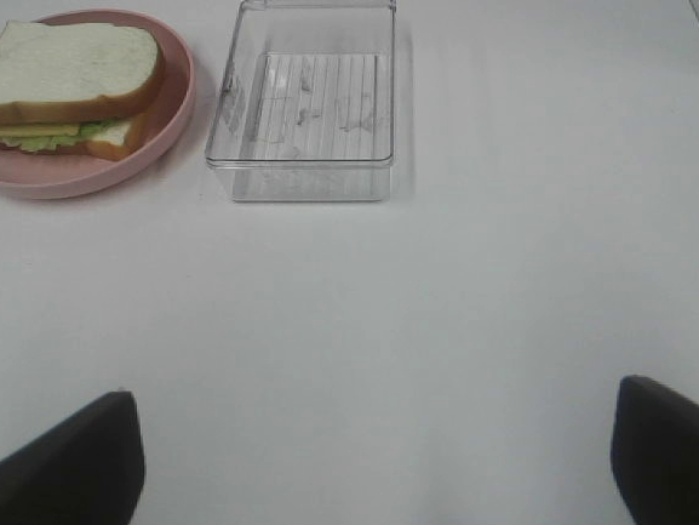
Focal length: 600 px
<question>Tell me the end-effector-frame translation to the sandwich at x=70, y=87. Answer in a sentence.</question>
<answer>Move 21.8 centimetres left, 3.5 centimetres up and 38.3 centimetres forward.</answer>
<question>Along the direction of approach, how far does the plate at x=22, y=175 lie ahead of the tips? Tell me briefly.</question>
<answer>Still 36.3 centimetres.</answer>
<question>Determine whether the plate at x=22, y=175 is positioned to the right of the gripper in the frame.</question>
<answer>No</answer>
